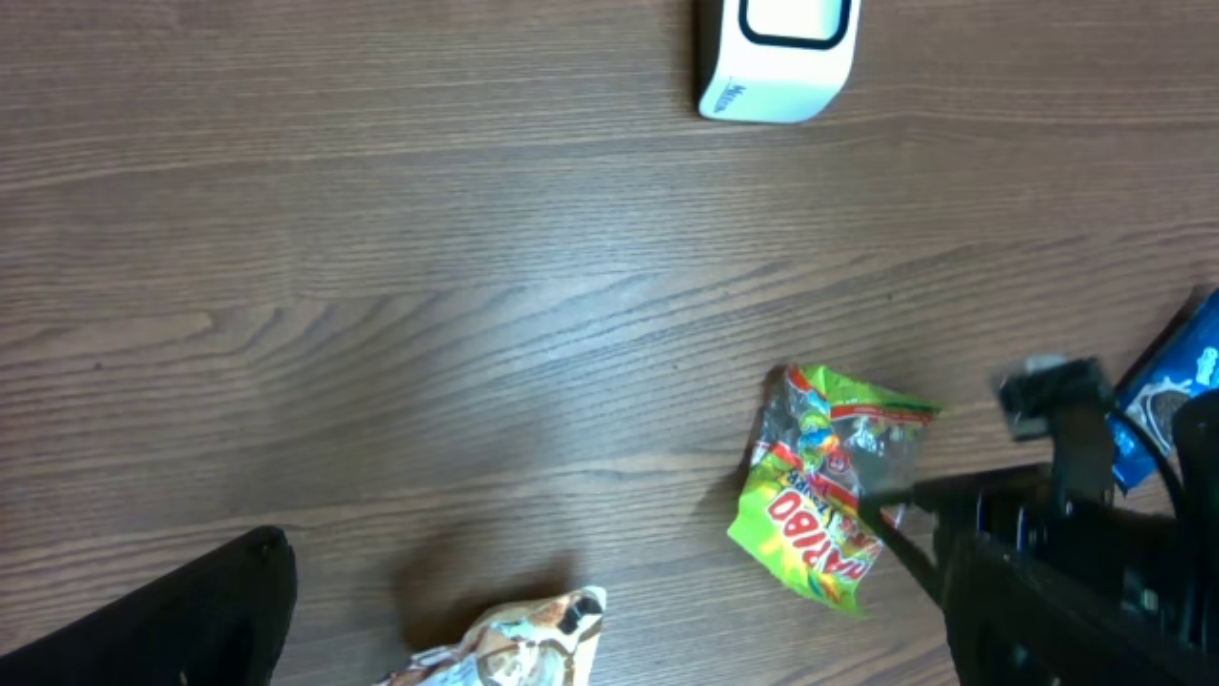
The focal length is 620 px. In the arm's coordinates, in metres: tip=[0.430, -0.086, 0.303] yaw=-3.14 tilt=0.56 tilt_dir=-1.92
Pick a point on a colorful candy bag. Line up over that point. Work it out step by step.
Colorful candy bag: at (835, 448)
Spot straight below the gripper: (508, 426)
Error right in the picture ≈ 0.223 m
Error up in the picture ≈ -0.014 m
Picture right, in the arm's axes = (cos(yaw), sin(yaw)) = (cos(-3.14), sin(-3.14)) = (-1.000, -0.002)
Picture up, in the arm's axes = (-sin(yaw), cos(yaw)) = (0.002, -1.000)
Move = error right × picture right + error up × picture up = 0.223 × (-1.000, -0.002) + (-0.014) × (0.002, -1.000) = (-0.223, 0.014) m
Target = tip + move = (0.430, -0.086) + (-0.223, 0.014) = (0.207, -0.072) m
Distance to move = √((-0.223)² + 0.014²) = 0.223 m
Lined up before moving (within 0.02 m)? 0.223 ≥ 0.02, so no
